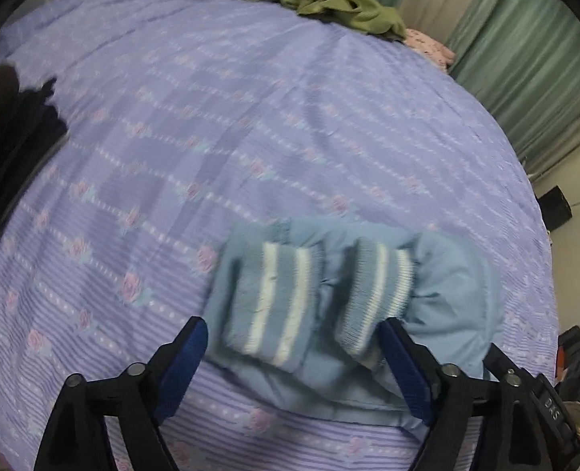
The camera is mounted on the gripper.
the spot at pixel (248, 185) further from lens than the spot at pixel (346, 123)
No.
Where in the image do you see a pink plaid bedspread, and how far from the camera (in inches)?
No pink plaid bedspread in this image.
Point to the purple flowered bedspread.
(255, 122)
